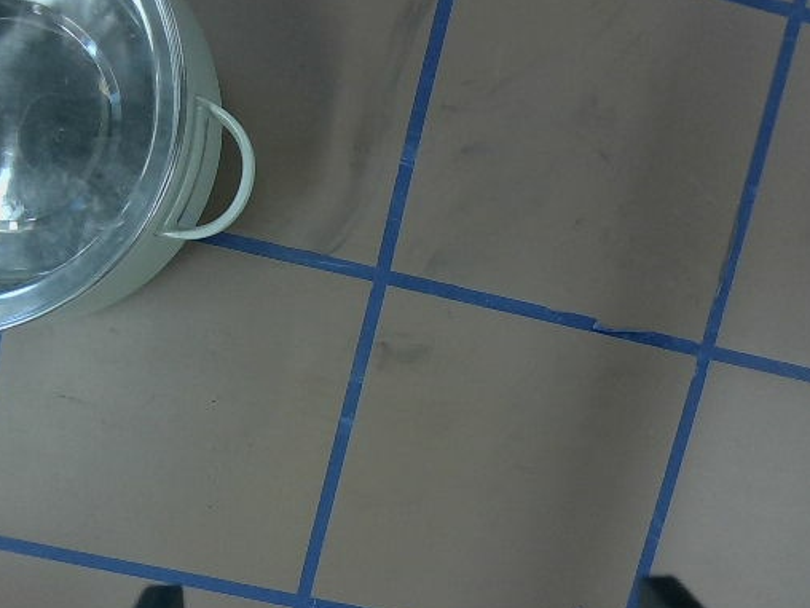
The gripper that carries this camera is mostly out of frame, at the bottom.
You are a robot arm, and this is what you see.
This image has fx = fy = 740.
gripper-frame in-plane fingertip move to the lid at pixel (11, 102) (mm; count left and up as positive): 192, 153
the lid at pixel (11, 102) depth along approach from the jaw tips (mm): 246
